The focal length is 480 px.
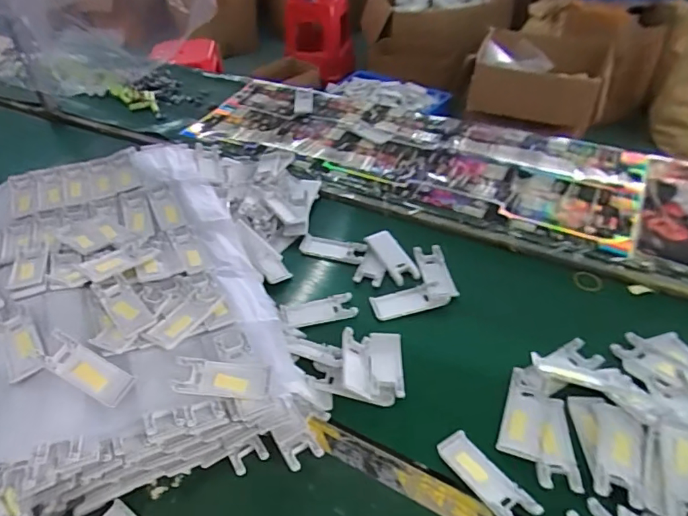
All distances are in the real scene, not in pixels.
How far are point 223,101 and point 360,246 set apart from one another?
65.3cm

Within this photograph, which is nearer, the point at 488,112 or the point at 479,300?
the point at 479,300

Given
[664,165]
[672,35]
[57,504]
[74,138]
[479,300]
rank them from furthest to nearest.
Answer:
[672,35] → [74,138] → [664,165] → [479,300] → [57,504]

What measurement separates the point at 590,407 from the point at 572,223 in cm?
34.9

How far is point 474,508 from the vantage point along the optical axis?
52.0 centimetres

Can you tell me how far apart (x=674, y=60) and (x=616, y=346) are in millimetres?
2153

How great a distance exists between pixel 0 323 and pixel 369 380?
1.468 feet

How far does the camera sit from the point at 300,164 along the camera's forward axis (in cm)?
99.4

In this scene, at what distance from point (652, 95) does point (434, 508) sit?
253.9 centimetres

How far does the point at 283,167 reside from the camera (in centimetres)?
96.7

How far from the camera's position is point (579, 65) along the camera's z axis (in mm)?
2354

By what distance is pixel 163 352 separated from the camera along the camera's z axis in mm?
539

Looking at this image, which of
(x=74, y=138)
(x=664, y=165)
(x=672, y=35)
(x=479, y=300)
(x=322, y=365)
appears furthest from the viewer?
(x=672, y=35)

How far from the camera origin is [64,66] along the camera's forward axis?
4.684 feet

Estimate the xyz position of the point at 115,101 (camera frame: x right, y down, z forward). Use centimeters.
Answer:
(-64.6, -44.1, 129.7)

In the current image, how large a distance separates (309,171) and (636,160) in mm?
605

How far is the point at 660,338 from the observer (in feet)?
2.22

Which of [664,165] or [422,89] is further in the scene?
[422,89]

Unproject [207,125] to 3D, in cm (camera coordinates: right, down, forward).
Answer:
(-33.7, -32.5, 115.4)

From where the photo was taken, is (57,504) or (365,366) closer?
(57,504)

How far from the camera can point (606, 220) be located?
84.2 centimetres

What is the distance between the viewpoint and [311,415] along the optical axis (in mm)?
581

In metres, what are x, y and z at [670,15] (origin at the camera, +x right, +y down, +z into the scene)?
(1.340, -1.008, 2.182)
